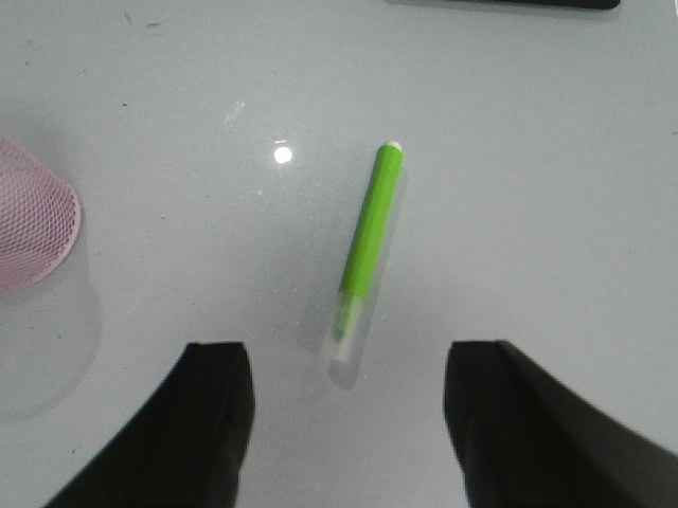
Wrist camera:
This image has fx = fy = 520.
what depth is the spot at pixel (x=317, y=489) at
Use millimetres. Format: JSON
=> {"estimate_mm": 262}
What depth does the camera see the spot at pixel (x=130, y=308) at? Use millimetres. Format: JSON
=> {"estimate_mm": 303}
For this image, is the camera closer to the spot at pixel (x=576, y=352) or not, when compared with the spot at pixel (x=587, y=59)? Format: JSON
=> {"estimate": true}
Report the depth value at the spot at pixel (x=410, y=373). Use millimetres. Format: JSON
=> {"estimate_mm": 278}
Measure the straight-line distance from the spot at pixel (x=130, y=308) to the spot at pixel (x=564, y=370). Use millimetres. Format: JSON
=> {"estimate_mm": 240}
